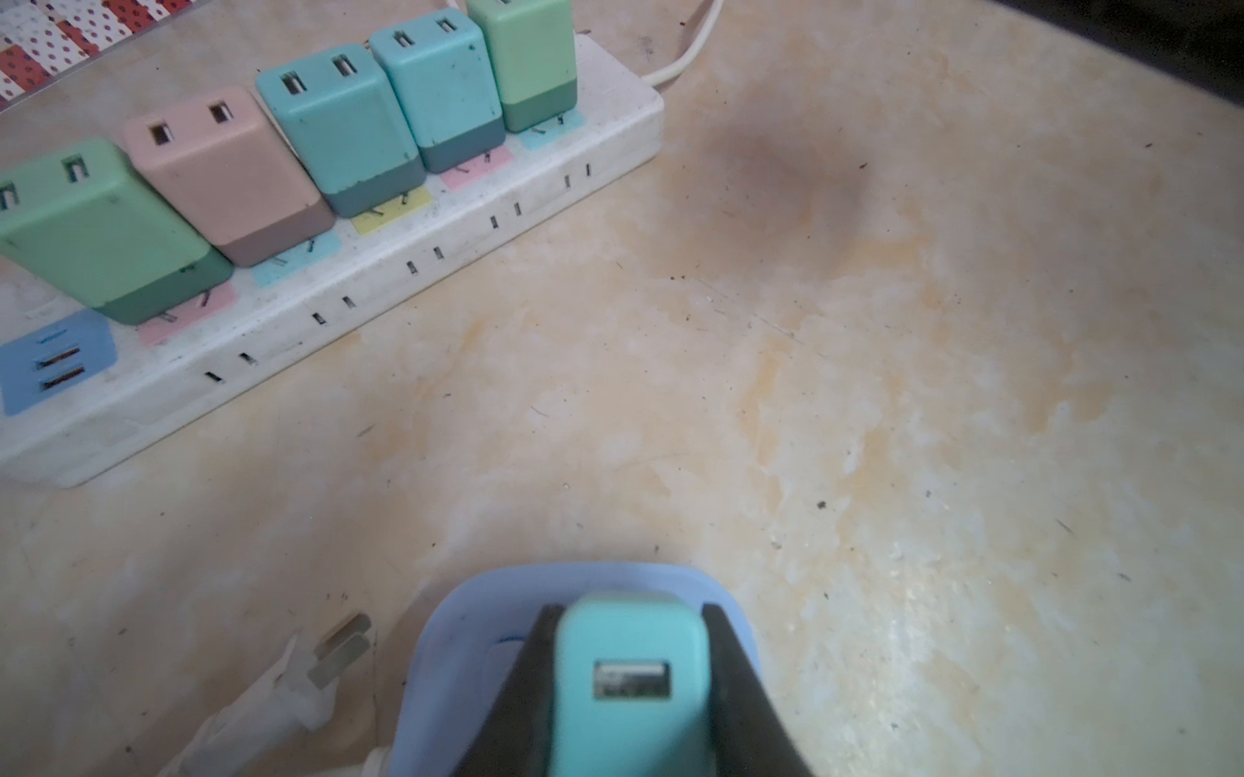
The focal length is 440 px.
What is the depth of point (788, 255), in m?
0.22
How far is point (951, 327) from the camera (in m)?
0.20
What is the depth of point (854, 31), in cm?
31.4
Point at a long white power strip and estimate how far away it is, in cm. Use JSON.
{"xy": [287, 305], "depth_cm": 17.2}
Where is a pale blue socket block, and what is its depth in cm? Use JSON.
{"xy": [321, 247], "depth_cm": 18.1}
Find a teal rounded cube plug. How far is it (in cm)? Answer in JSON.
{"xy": [330, 98], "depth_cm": 15.3}
